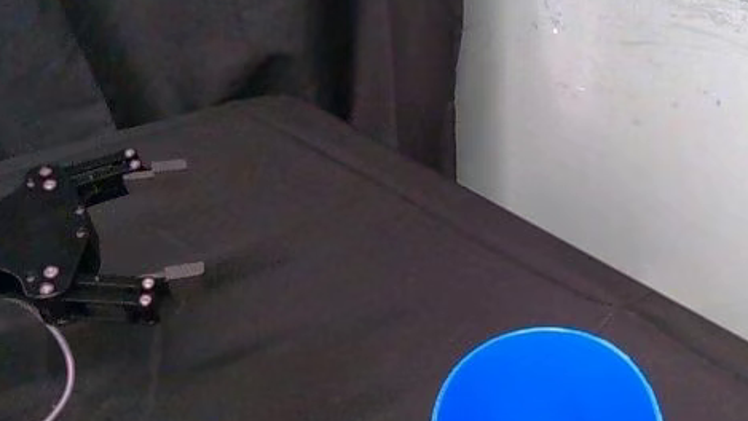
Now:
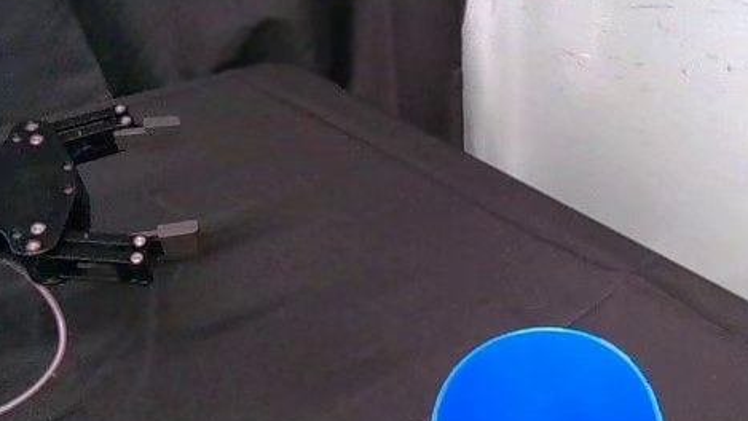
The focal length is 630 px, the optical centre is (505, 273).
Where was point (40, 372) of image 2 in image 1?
[48, 408]
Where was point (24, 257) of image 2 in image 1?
[37, 300]
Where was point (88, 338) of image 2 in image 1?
[92, 375]
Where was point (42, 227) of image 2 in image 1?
[55, 270]
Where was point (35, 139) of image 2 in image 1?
[49, 184]
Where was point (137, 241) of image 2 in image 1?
[146, 283]
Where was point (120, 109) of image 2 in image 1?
[129, 153]
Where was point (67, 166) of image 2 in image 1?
[79, 210]
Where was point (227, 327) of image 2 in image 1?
[229, 362]
